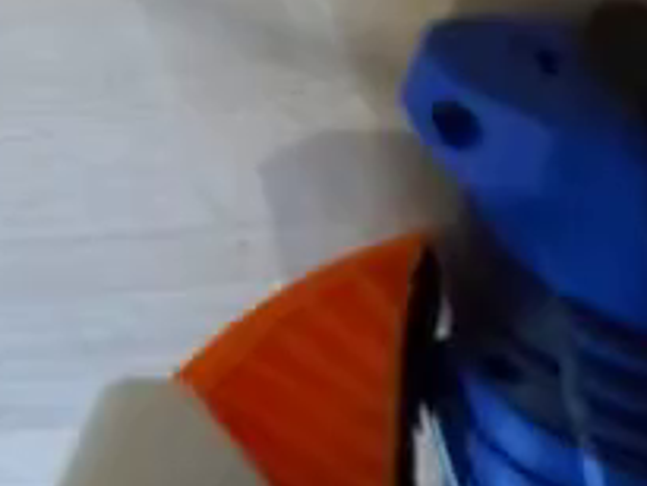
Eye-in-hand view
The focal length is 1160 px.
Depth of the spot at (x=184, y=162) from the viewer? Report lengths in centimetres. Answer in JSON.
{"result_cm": 20.2}
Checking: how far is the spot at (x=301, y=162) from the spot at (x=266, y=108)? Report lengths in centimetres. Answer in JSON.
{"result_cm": 1.1}
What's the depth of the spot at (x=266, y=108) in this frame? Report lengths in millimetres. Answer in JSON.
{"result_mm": 192}
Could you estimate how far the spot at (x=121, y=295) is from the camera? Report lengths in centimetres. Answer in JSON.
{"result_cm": 22.4}
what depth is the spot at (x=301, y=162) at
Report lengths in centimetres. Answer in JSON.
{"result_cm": 19.7}
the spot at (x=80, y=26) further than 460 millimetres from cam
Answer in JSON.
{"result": false}
